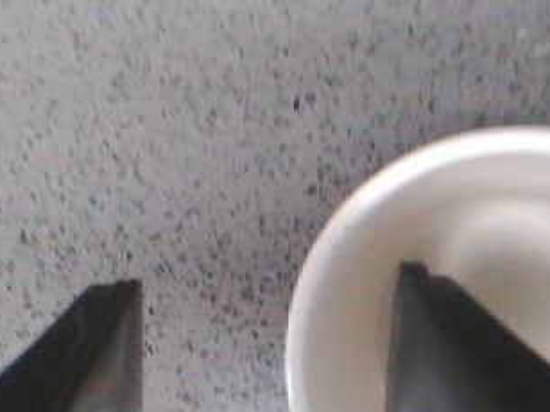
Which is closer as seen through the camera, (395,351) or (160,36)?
(395,351)

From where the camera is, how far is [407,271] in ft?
0.40

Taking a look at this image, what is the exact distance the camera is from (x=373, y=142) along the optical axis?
273 millimetres

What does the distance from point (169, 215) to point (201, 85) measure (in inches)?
1.74

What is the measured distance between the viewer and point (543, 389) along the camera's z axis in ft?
0.29

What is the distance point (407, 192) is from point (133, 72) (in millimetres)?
135

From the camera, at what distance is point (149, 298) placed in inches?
11.14

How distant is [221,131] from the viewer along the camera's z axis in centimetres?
28.4

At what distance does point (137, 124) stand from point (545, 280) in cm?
13.7

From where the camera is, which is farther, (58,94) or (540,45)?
(58,94)

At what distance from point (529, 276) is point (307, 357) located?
0.331 ft

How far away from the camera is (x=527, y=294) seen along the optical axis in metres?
0.26

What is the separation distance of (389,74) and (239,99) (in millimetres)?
49

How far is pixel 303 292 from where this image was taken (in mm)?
185

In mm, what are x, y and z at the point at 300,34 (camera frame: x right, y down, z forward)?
(8, -56, 282)

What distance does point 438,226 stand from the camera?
0.865ft

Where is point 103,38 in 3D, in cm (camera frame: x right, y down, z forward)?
(-5.9, -5.7, 29.7)

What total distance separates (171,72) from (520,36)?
11.2 centimetres

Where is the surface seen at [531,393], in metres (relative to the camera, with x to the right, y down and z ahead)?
(0.025, 0.018, 0.089)

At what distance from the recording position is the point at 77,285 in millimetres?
289

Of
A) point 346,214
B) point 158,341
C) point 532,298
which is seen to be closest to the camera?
point 346,214

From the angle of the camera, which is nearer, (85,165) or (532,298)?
(532,298)

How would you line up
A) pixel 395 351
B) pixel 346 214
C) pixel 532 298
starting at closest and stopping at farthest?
pixel 395 351 → pixel 346 214 → pixel 532 298
